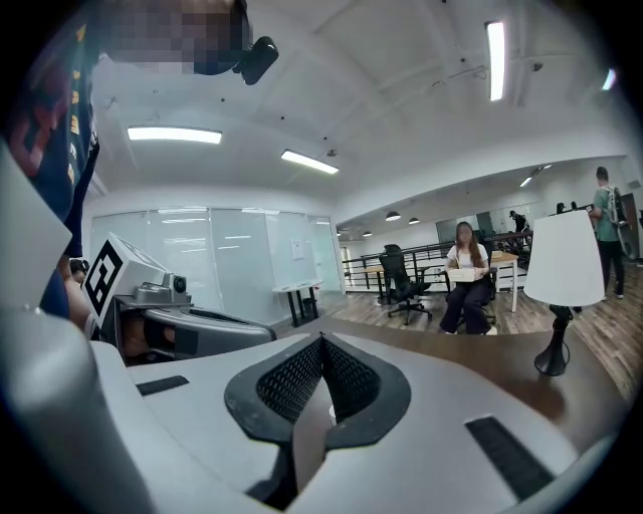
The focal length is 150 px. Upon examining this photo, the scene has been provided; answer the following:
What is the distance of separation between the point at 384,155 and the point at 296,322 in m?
4.201

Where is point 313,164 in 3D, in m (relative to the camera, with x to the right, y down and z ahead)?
(-0.150, -1.682, 2.443)

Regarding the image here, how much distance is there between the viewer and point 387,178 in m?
3.180

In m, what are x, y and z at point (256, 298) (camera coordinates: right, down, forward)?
(-1.241, 0.757, 2.693)

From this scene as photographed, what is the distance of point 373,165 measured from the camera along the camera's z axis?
3.353m

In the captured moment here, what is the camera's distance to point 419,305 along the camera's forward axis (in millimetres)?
2224

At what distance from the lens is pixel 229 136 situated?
195.9cm

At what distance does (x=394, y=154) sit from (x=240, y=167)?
3.416 m

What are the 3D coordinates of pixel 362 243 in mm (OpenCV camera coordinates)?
(1702, -653, 6372)

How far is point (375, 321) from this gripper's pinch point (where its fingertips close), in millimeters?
2473

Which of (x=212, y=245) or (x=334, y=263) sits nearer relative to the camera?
(x=212, y=245)

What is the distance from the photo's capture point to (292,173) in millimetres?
3452

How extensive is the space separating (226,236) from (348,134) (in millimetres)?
3209

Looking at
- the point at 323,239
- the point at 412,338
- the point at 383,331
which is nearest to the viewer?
the point at 412,338

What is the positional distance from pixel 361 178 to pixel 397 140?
1297 mm

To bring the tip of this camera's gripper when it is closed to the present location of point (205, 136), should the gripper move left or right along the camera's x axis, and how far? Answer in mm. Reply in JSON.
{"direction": "left", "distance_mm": 1398}

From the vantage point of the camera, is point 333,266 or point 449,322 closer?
point 449,322

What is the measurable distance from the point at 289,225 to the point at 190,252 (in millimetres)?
2062

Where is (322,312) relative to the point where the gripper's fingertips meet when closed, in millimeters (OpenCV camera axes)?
(-2, 1125, 3093)

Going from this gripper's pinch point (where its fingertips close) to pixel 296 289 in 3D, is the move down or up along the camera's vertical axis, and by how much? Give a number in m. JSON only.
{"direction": "down", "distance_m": 0.443}

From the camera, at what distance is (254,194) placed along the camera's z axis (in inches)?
112.30

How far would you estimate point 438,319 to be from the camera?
5.693 ft

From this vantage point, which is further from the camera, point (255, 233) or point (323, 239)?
point (323, 239)

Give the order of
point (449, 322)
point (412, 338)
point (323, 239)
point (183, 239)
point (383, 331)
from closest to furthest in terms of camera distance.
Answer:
point (412, 338), point (383, 331), point (449, 322), point (183, 239), point (323, 239)

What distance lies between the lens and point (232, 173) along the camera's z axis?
2.544 metres

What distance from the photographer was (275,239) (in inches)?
122.02

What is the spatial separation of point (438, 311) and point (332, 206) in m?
3.754
